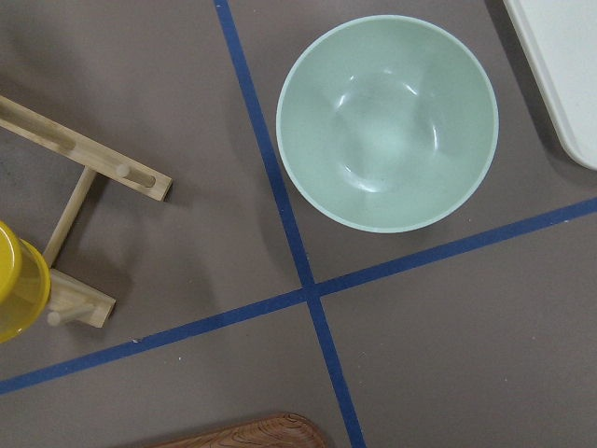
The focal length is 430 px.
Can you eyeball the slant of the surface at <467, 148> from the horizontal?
61°
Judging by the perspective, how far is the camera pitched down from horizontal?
86°
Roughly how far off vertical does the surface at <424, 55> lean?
27°
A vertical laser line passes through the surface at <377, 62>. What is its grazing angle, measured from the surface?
30°
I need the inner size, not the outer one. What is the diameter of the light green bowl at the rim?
125 mm
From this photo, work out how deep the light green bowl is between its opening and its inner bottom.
47 mm
